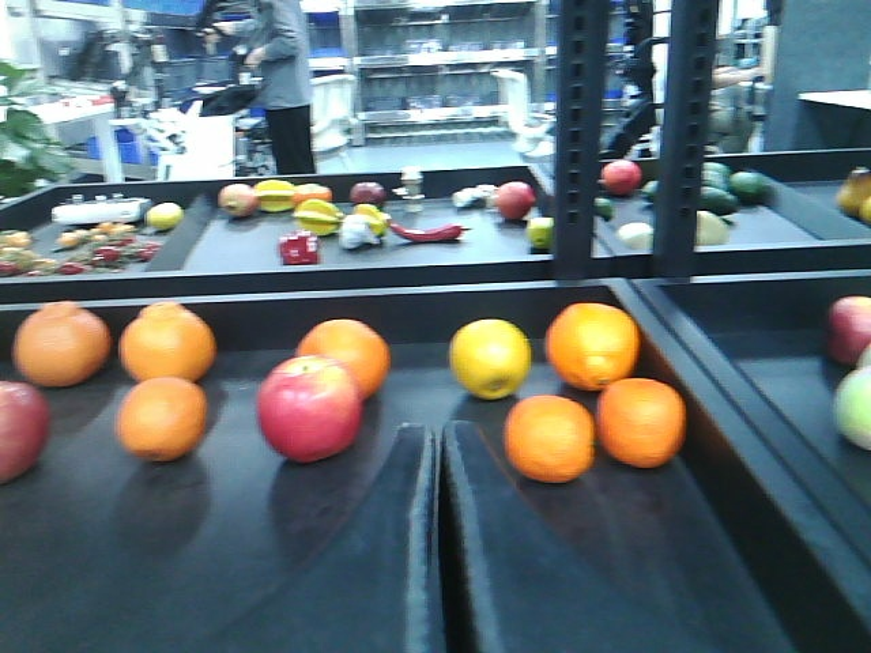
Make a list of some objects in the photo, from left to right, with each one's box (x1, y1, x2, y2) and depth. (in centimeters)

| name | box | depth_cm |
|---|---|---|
| orange fruit | [12, 301, 112, 388] | 76.9 |
| orange fruit | [116, 377, 207, 461] | 60.9 |
| orange fruit | [118, 301, 216, 381] | 74.4 |
| green apple | [146, 203, 184, 231] | 142.3 |
| red apple | [218, 182, 260, 218] | 148.6 |
| red apple | [257, 355, 363, 463] | 58.7 |
| orange fruit | [297, 318, 391, 399] | 69.5 |
| red apple | [350, 181, 387, 207] | 145.4 |
| red chili pepper | [388, 222, 470, 242] | 126.9 |
| yellow lemon | [449, 318, 532, 400] | 68.2 |
| red apple | [494, 181, 536, 220] | 134.9 |
| orange fruit | [504, 395, 595, 483] | 55.1 |
| orange fruit | [544, 302, 641, 390] | 68.9 |
| orange fruit | [596, 378, 686, 468] | 56.8 |
| red apple | [600, 159, 642, 196] | 149.7 |
| red apple | [826, 295, 871, 366] | 73.6 |
| green apple | [833, 367, 871, 450] | 60.0 |

